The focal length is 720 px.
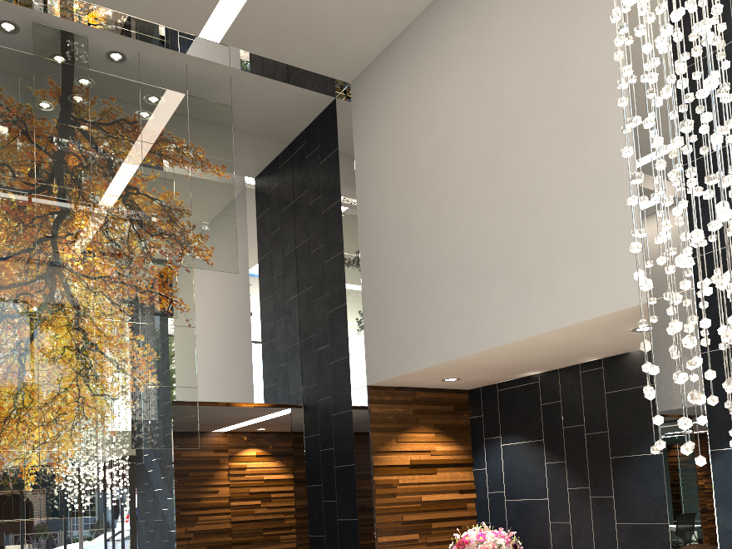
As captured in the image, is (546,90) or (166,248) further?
(166,248)

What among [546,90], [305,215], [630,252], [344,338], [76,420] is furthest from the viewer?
[305,215]

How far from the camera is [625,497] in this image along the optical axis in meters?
5.82

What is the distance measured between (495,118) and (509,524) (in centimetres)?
377

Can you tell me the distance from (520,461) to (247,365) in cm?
312

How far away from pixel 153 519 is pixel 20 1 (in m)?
4.67

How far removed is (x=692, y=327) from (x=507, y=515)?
4.52 m

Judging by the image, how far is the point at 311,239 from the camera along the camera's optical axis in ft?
27.4

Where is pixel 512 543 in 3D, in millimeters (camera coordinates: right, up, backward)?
(1475, -2644, -6790)

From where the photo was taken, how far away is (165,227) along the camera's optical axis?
686 cm

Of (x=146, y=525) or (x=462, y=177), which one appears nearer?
(x=462, y=177)

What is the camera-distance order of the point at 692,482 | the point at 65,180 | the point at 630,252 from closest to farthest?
the point at 692,482
the point at 630,252
the point at 65,180

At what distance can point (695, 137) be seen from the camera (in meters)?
3.07

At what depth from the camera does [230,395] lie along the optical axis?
302 inches

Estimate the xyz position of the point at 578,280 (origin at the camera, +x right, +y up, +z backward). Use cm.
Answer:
(144, -5, -498)

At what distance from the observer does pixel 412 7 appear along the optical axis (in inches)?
274

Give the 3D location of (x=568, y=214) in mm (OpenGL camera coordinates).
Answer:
(1391, 395, -5160)

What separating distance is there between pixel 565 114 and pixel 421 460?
3505mm

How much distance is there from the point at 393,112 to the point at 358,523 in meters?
3.96

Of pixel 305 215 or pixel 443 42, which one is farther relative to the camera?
pixel 305 215

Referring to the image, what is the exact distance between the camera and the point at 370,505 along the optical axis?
6.71 metres

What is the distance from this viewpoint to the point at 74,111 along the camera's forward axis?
6728mm

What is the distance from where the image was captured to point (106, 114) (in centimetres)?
689
